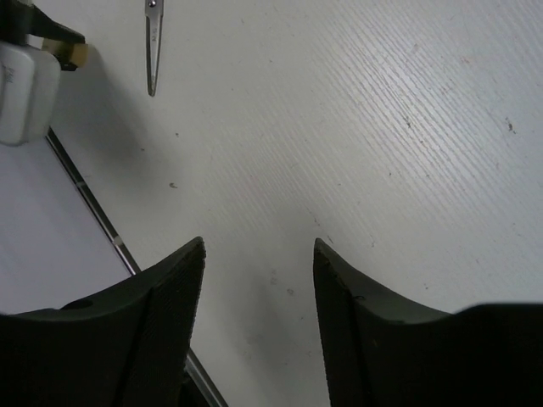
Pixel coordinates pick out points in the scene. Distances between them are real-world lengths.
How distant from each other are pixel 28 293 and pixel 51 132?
164mm

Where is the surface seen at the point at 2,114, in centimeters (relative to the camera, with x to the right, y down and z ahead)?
(-11.2, -3.9, 13.6)

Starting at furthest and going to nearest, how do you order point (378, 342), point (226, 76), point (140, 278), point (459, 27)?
1. point (226, 76)
2. point (459, 27)
3. point (140, 278)
4. point (378, 342)

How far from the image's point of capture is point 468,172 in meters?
0.22

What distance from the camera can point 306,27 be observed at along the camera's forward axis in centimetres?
23.8

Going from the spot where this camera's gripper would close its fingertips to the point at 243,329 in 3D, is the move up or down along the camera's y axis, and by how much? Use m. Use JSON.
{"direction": "down", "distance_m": 0.083}

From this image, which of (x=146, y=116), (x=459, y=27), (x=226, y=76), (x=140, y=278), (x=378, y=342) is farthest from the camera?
(x=146, y=116)

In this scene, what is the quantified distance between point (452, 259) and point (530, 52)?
0.14 meters

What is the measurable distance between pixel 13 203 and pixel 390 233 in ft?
1.16

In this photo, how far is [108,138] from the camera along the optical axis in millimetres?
291

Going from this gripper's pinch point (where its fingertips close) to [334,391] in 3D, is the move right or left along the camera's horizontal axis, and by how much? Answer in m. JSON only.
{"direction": "right", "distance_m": 0.026}

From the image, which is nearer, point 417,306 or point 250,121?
point 417,306

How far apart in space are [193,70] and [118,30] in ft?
0.27

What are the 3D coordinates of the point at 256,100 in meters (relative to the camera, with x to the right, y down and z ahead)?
(-0.011, -0.082, 0.253)

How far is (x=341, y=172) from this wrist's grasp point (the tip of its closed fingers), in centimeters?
11.6

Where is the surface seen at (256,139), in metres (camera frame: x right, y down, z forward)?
(-0.012, -0.053, 0.255)

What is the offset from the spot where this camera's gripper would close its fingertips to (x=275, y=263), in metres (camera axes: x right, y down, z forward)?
(0.009, 0.026, 0.111)

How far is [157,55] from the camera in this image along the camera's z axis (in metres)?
0.27

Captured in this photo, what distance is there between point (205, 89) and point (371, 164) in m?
0.14

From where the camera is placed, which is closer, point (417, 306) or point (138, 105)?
point (417, 306)

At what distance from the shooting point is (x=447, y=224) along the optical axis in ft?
0.74

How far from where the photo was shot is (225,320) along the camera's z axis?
0.28 meters

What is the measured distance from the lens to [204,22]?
0.846ft

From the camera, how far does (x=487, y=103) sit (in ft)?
0.70

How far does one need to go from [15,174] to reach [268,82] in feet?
0.87

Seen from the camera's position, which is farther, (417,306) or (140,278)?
(140,278)

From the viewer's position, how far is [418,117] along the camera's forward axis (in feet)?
0.73
